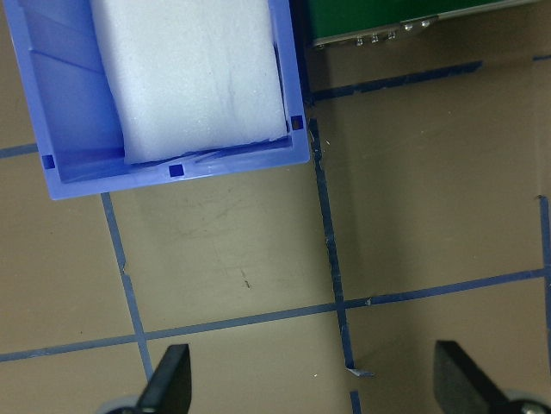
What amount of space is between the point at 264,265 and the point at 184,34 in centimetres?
25.6

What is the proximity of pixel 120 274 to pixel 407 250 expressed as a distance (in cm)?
33.1

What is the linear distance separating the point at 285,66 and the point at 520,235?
1.112ft

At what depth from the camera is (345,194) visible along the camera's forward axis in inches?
17.36

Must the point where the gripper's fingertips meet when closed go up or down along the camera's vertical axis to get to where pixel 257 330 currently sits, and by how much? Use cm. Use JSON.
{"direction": "down", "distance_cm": 8.9}

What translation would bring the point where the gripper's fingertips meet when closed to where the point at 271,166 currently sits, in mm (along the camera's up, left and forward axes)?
(88, 18, 135)

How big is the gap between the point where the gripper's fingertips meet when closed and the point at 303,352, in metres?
0.336

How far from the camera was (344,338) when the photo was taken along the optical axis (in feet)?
1.549

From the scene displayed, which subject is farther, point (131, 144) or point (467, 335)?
point (467, 335)

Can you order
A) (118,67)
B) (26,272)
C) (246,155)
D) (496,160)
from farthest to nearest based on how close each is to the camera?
1. (26,272)
2. (496,160)
3. (118,67)
4. (246,155)

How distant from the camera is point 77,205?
1.465ft

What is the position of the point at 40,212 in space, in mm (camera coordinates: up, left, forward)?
(-7, 270, 449)

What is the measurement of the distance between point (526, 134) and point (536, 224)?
4.04 inches

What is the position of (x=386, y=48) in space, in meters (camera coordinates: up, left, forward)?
(0.163, -0.112, 0.413)

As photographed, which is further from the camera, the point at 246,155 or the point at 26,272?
the point at 26,272

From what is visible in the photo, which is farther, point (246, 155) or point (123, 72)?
point (123, 72)

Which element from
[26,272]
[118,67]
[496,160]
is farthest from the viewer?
[26,272]

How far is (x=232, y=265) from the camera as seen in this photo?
0.457m

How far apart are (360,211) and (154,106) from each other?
0.799 feet

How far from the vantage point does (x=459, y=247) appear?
1.481ft

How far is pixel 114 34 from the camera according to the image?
0.383 meters

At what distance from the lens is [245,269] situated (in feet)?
1.503

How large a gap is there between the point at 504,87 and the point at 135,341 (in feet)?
1.654

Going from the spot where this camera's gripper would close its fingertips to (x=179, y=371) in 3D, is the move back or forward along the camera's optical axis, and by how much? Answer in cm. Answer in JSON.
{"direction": "back", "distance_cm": 2.9}

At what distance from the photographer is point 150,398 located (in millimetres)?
112

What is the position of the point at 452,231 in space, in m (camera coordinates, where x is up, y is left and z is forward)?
(-0.028, -0.195, 0.448)

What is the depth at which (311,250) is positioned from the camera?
0.453 m
